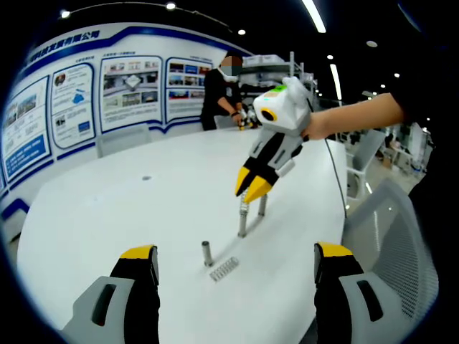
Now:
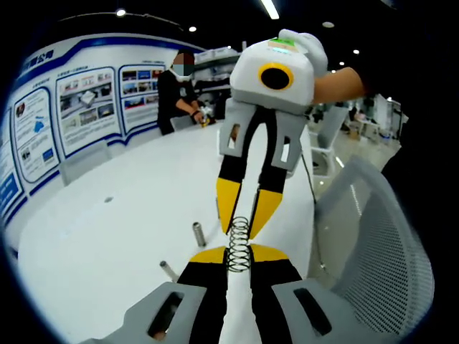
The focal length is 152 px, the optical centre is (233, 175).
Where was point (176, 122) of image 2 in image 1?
[219, 121]
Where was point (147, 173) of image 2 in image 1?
[189, 162]
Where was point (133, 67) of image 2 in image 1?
[180, 60]
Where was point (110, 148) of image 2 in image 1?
[150, 133]
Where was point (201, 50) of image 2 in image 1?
[249, 54]
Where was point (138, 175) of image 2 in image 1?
[179, 162]
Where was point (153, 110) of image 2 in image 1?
[196, 104]
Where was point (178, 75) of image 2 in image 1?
[225, 75]
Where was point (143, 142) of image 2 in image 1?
[183, 133]
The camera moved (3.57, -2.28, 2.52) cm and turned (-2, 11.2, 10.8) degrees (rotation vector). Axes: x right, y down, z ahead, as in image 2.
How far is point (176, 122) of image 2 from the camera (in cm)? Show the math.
In image 1: (219, 121)
Lens distortion: too large to triangulate
Depth ≈ 136.4 cm
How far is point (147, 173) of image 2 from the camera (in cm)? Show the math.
In image 1: (189, 162)
Lens distortion: too large to triangulate
Depth ≈ 55.6 cm
